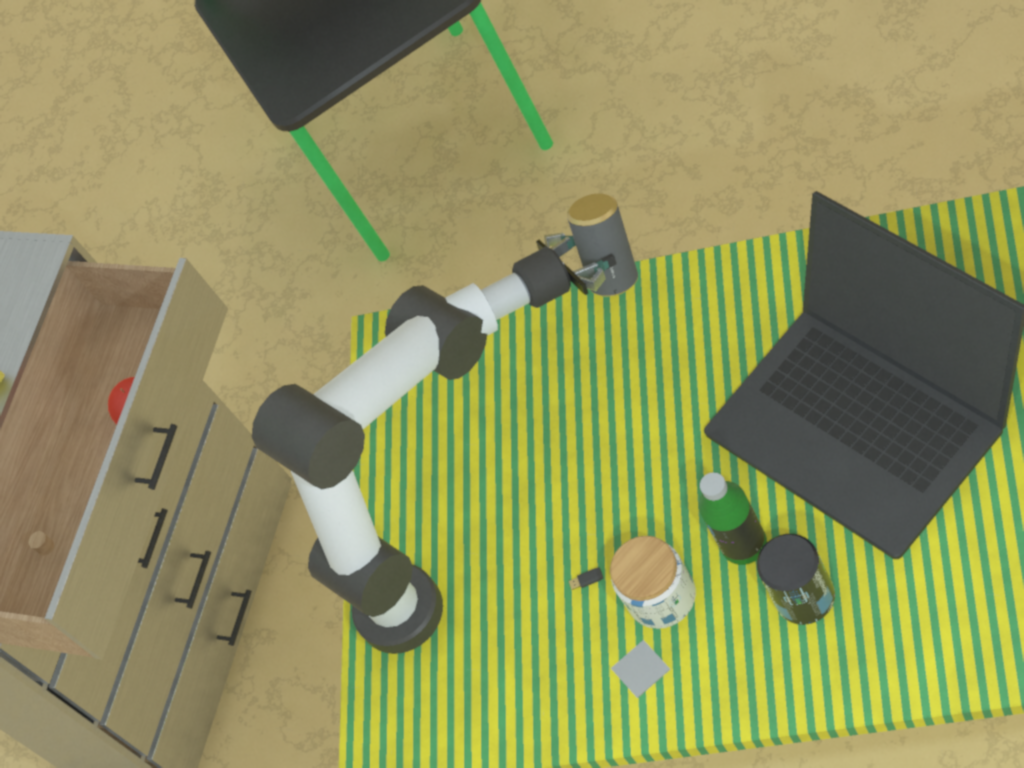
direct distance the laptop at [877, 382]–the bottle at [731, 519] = 0.30 m
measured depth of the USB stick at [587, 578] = 2.65 m
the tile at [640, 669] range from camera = 2.57 m
